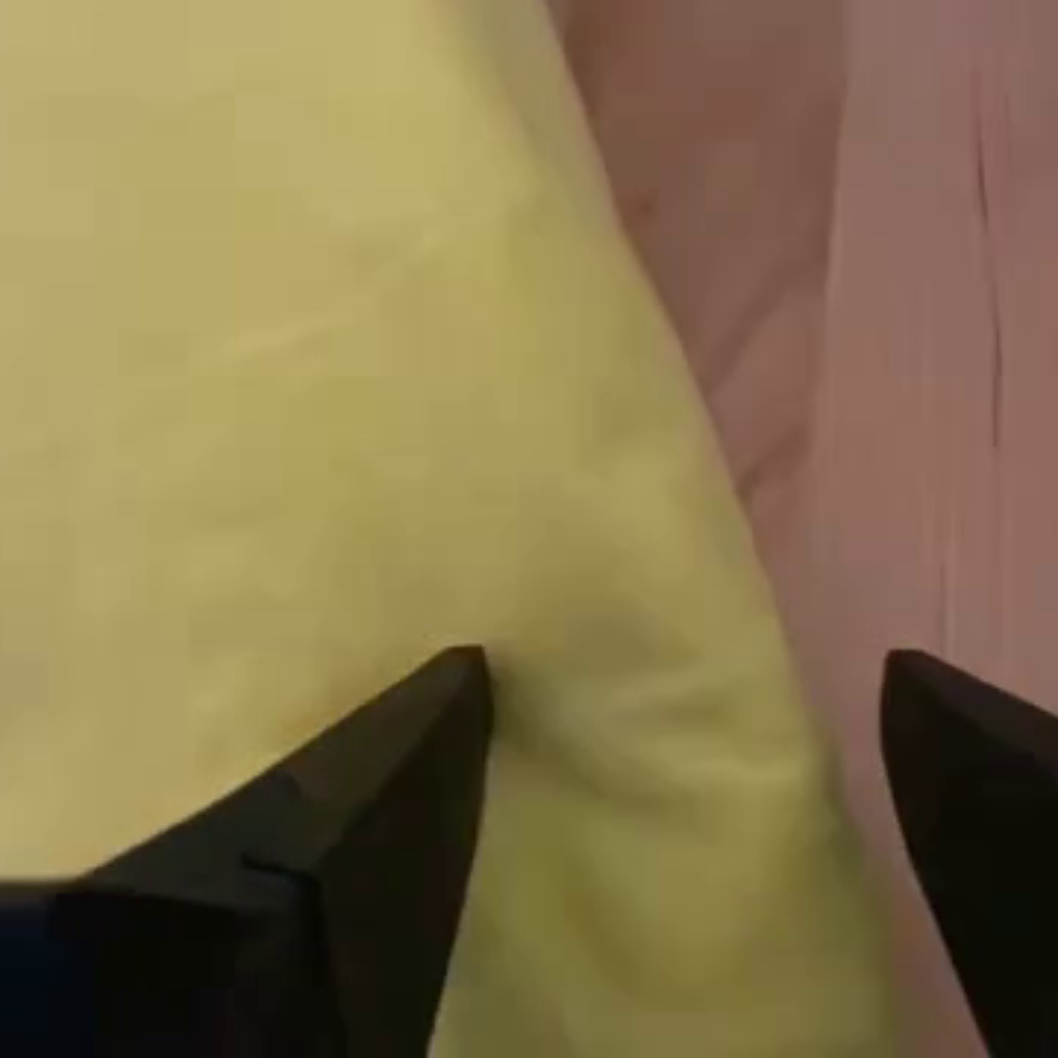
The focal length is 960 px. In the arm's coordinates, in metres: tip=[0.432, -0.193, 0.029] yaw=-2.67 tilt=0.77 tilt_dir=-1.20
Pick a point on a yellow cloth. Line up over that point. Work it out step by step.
Yellow cloth: pixel (183, 401)
Spot straight below the gripper: (690, 725)
Offset right in the image ≈ -0.069 m
Offset up in the image ≈ 0.043 m
Image right, in the arm's axes = (cos(yaw), sin(yaw)) = (cos(-2.67), sin(-2.67)) = (-0.891, -0.454)
Image up, in the arm's axes = (-sin(yaw), cos(yaw)) = (0.454, -0.891)
Move = offset right × image right + offset up × image up = -0.069 × (-0.891, -0.454) + 0.043 × (0.454, -0.891) = (0.081, -0.007) m
New position = tip + move = (0.432, -0.193) + (0.081, -0.007) = (0.513, -0.200) m
Length of the move = √(0.081² + (-0.007)²) = 0.081 m
Lined up already (within 0.02 m)? 0.081 ≥ 0.02, so no
